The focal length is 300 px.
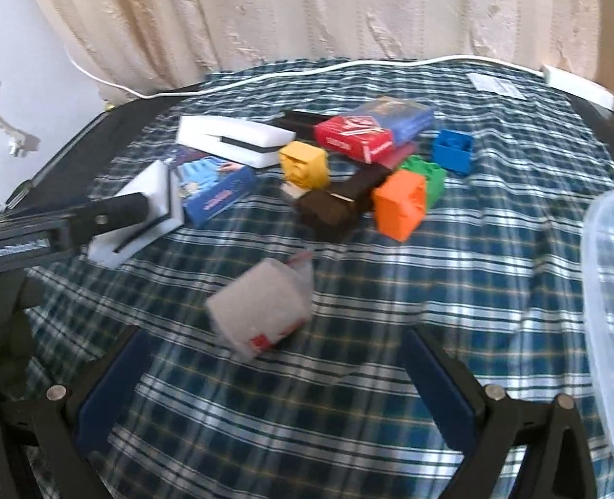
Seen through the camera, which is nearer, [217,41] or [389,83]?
[389,83]

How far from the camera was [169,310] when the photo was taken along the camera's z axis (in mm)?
177

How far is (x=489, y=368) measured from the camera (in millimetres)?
122

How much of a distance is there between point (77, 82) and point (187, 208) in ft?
2.234

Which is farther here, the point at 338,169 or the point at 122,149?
the point at 122,149

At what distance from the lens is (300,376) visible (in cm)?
13.9

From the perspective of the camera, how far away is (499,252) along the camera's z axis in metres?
0.162

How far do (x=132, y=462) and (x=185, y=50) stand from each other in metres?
0.639

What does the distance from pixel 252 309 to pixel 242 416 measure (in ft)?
0.183

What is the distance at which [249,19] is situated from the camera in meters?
0.405

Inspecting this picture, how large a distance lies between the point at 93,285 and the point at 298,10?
0.486 m

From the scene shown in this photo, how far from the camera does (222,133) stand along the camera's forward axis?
0.218 m

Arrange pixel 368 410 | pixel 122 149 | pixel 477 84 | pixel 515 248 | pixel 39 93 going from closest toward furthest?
pixel 368 410
pixel 515 248
pixel 477 84
pixel 122 149
pixel 39 93

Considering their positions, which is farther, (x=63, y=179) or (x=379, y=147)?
(x=63, y=179)

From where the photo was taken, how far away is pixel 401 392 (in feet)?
0.414

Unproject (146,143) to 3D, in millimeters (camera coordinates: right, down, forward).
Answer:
(-224, -150, 359)

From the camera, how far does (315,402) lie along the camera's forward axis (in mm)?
129

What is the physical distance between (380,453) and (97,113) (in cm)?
88.8

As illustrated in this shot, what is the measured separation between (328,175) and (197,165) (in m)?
0.111

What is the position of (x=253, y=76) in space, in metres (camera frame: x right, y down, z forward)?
(-0.089, -0.305, 0.461)

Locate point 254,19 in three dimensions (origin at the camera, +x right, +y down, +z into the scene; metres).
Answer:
(-0.080, -0.401, 0.404)

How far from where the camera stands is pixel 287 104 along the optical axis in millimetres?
345

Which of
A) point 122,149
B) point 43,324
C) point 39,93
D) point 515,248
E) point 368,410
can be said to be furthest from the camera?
point 39,93
